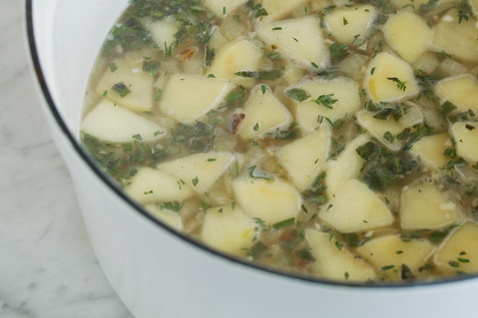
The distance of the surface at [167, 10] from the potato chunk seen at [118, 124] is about 60 millimeters.
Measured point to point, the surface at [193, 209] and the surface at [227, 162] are 23 millimeters apart.
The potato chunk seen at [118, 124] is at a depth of 537 millimeters.
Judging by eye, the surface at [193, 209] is 512 millimeters from the camera.
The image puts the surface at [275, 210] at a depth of 512 millimeters.
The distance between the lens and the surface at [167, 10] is 572 millimeters.
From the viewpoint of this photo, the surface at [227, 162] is 523 millimeters away.
